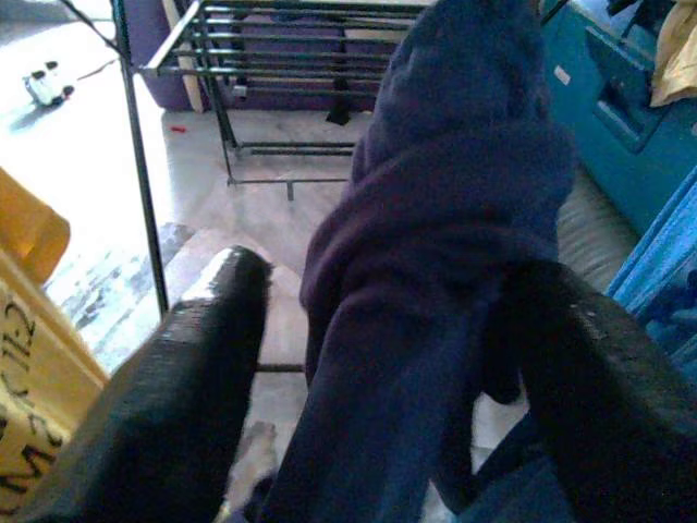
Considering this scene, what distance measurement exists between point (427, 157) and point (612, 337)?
0.046 metres

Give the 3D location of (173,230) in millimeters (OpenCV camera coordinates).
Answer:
(-423, -60, 1061)

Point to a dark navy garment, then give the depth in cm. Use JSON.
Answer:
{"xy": [436, 251], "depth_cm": 8.4}

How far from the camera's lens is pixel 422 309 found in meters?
0.083

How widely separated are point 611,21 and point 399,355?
663 mm

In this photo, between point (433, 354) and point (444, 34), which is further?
point (444, 34)

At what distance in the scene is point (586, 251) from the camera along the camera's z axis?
57.8 centimetres

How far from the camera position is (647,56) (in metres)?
0.514

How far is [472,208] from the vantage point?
0.086 m

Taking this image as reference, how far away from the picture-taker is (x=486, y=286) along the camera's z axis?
3.40 inches

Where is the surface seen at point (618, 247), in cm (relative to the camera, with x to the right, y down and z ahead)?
(32.9, -0.9, 54.0)

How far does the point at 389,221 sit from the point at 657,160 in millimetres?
554

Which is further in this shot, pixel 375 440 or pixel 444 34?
pixel 444 34

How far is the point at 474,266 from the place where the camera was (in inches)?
3.36

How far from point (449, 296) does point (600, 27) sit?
66.9 centimetres

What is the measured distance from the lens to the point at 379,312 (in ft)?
0.270

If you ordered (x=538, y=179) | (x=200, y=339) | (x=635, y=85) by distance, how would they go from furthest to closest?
(x=635, y=85) → (x=538, y=179) → (x=200, y=339)

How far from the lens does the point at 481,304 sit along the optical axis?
0.086m
